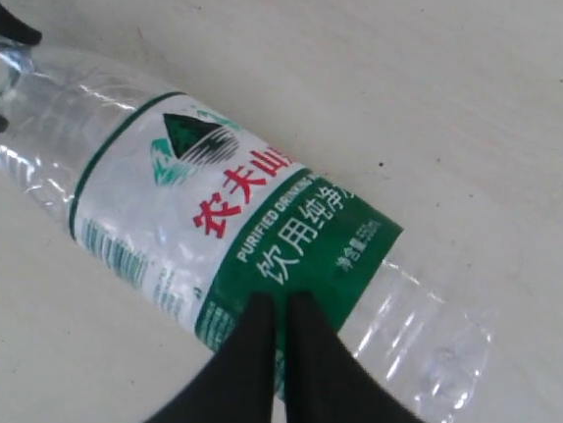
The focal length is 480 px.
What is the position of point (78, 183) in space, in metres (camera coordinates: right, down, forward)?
(-0.063, -0.009, 0.151)

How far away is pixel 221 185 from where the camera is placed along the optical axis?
0.434 feet

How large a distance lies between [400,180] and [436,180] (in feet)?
0.043

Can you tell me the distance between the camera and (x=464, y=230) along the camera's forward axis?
0.593ft

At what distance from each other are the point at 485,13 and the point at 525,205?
7.0 cm

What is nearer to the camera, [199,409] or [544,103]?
[199,409]

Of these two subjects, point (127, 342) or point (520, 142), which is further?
point (127, 342)

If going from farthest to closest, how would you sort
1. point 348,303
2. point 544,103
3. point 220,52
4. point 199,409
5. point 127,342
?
1. point 127,342
2. point 220,52
3. point 544,103
4. point 348,303
5. point 199,409

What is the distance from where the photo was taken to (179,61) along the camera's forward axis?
20.0 centimetres

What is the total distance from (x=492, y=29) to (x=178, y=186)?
124 mm

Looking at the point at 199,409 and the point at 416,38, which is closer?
the point at 199,409

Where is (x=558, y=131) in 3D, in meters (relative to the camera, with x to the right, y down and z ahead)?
(0.097, -0.028, 0.170)

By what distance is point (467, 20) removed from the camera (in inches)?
6.82

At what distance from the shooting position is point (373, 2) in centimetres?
18.0

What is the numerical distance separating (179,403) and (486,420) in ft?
0.510

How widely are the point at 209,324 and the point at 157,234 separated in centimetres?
2.9

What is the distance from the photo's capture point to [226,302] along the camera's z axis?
12.5cm

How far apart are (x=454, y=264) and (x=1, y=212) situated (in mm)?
201

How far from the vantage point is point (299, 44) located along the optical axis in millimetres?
188

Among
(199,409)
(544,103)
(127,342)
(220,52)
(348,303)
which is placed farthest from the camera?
(127,342)

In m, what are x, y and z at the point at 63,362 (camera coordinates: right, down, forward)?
(-0.102, 0.070, 0.230)

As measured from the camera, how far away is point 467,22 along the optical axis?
0.173 metres

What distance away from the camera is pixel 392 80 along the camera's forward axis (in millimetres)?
181
